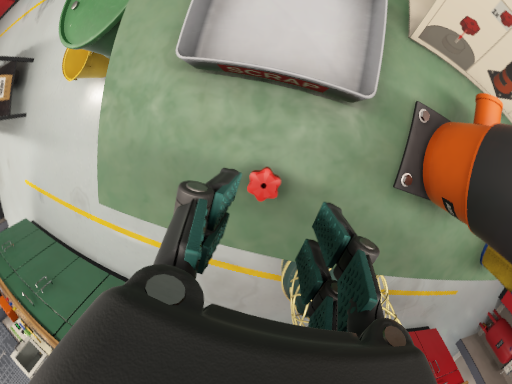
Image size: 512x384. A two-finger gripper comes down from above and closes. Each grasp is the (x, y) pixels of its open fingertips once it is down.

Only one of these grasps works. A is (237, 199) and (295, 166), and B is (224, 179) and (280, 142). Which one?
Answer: A

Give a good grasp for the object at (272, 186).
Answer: [[241, 177], [287, 187]]

